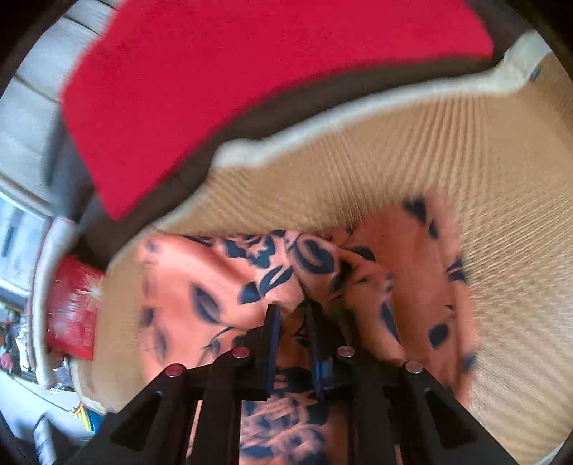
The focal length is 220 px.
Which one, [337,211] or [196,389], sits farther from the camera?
[337,211]

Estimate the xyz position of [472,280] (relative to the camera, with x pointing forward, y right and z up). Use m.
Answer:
(0.140, 0.158, -0.026)

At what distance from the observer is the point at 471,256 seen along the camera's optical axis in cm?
14.7

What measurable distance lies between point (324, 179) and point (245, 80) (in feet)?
0.60

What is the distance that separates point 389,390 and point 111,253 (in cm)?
69.1

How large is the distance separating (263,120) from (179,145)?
0.15 metres

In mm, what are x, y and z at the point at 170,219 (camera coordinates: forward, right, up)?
(395, -240, 64)

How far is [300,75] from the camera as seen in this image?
22.3cm

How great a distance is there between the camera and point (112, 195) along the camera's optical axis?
1.207 feet

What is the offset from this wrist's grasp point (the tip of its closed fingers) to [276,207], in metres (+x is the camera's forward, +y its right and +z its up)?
(0.142, -0.017, 0.090)

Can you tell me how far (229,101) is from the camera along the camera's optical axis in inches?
9.98

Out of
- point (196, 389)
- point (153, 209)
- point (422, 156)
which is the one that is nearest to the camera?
point (196, 389)

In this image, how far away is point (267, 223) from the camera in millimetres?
270

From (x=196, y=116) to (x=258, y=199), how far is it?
172 mm

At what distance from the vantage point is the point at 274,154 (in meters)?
0.31

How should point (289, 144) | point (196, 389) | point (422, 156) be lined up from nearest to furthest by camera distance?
point (196, 389)
point (422, 156)
point (289, 144)

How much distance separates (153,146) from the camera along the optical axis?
0.30 m

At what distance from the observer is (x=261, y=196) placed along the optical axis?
0.29m

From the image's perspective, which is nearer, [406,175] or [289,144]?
[406,175]

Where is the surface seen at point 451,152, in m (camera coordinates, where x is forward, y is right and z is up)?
(0.188, 0.190, 0.115)

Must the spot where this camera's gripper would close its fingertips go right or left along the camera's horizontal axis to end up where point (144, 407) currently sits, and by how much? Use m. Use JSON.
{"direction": "left", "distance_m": 0.051}

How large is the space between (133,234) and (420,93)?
0.64 m

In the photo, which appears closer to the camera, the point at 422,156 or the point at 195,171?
the point at 422,156

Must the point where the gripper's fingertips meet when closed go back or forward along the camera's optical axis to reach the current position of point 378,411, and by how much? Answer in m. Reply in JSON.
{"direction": "back", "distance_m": 0.081}

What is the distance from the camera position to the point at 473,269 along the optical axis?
0.14 m

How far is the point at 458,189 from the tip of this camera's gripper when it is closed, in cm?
20.6

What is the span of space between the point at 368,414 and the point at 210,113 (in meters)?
0.36
